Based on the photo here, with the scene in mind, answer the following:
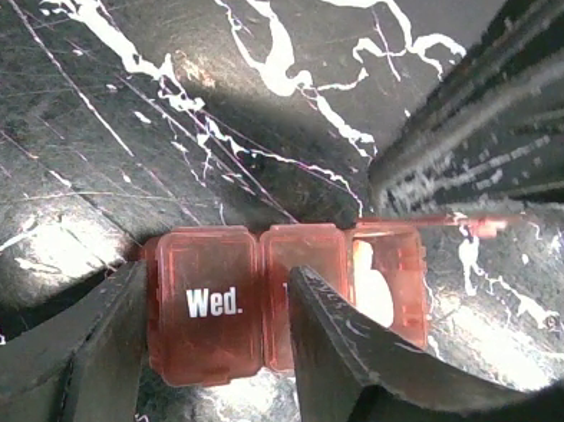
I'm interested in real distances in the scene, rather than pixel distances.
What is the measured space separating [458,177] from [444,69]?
0.118m

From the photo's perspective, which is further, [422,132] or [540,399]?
[422,132]

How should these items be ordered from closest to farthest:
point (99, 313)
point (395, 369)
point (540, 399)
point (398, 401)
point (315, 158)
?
point (540, 399) → point (398, 401) → point (395, 369) → point (99, 313) → point (315, 158)

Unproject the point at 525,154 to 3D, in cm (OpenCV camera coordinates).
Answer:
(4.6, -1.1, 11.2)

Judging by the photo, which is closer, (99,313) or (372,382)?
(372,382)

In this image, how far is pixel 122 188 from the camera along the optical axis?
0.511 ft

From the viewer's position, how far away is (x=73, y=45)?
0.501 ft

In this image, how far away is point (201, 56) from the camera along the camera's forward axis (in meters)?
0.172

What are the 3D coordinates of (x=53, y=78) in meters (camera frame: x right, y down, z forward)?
(-0.063, -0.037, 0.149)

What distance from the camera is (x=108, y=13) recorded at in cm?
15.8

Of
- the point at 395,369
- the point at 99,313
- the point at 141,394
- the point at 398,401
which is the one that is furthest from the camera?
the point at 141,394

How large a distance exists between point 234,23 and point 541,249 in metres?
0.153

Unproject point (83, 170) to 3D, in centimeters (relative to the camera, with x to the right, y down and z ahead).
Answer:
(-5.5, -1.1, 15.1)

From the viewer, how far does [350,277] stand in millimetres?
162

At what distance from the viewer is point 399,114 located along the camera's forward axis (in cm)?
20.8

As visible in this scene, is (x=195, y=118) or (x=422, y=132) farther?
(x=195, y=118)

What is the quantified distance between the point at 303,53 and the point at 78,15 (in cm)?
7.5

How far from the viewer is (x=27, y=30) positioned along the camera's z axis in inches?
5.78

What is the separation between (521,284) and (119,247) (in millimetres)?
159

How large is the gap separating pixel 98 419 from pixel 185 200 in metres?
0.083

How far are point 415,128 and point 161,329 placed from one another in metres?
0.075

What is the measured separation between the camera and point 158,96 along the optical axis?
0.164 metres

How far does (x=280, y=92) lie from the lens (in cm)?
18.4
